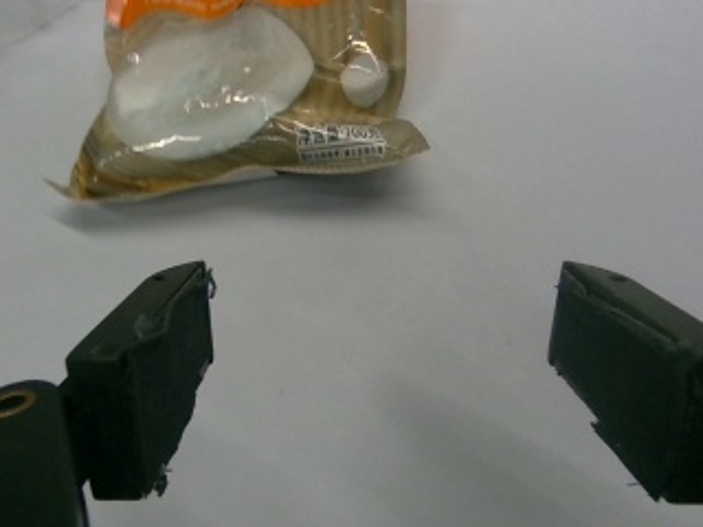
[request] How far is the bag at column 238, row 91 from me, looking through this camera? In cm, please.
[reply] 18.8
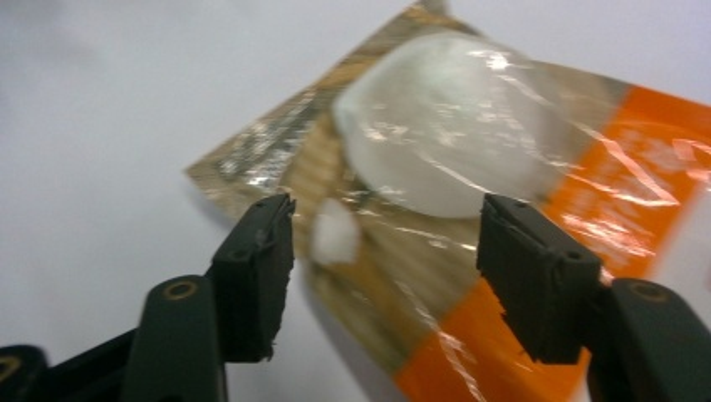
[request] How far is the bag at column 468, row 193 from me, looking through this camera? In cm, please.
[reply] 13.1
